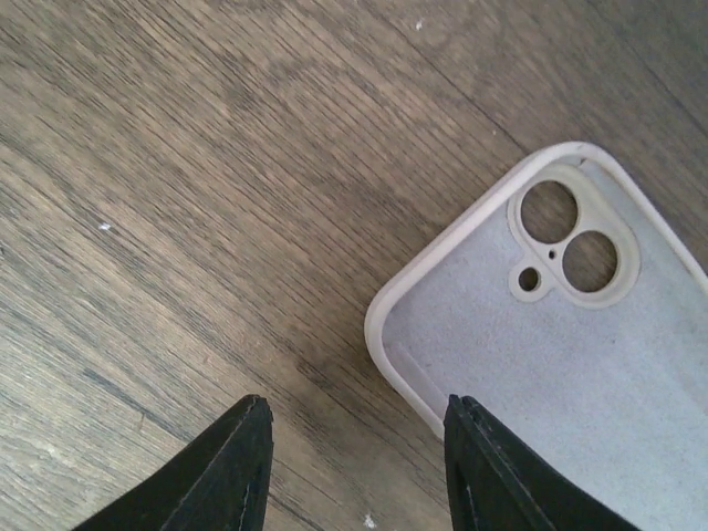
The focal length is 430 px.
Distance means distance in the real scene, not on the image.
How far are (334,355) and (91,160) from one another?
0.245 feet

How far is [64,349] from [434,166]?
0.101m

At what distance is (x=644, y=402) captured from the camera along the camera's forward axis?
11.6 cm

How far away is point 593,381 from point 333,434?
70 mm

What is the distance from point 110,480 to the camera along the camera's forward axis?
0.348ft

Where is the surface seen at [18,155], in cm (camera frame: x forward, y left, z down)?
(9.8, 7.7, -2.5)

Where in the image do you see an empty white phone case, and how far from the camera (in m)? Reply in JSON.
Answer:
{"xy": [552, 343], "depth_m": 0.113}

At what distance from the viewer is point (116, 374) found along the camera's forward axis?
0.342 ft

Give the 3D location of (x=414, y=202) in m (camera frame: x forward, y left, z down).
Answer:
(0.110, -0.016, -0.016)

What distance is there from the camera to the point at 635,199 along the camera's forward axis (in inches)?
4.55

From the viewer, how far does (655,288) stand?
118 mm

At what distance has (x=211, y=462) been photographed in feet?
0.205

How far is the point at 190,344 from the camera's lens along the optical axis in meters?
0.106

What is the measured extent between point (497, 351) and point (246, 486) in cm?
6.9

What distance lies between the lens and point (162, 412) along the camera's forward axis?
106 mm
